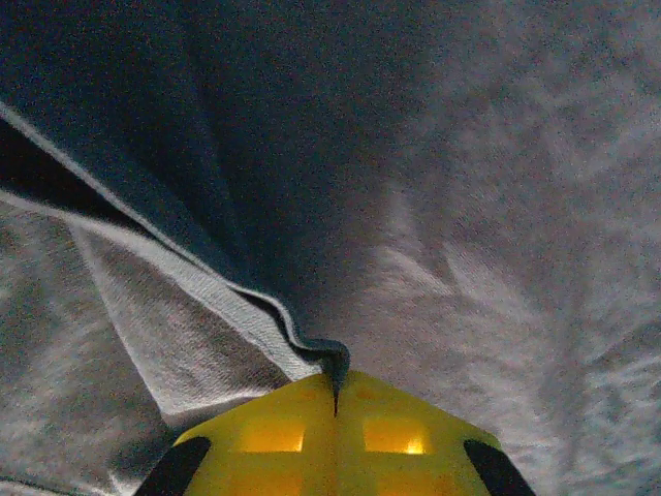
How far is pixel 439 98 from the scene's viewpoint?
0.12 metres

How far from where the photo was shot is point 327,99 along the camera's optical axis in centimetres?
11.0

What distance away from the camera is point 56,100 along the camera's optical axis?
9.1cm

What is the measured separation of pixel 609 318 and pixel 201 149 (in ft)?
0.60

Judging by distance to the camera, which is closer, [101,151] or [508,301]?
[101,151]

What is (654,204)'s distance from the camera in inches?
6.07

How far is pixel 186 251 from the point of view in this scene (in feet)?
0.34

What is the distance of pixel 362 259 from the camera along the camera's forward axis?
135 millimetres

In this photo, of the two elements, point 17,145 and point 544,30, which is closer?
point 17,145

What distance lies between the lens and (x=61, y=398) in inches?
5.01

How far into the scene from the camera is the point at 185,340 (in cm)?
12.6

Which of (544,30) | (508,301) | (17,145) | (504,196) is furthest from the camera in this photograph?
(508,301)

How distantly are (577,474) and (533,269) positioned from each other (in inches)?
6.31

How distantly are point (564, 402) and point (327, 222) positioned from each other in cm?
16.1

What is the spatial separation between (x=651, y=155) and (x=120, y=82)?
0.570 feet

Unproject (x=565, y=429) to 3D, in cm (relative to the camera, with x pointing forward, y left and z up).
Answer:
(20.8, -12.3, -9.5)

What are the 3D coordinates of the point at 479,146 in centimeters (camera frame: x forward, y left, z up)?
(12.7, -4.7, 3.2)

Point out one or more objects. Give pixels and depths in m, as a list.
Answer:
- t-shirt [309, 347]: 0.117 m
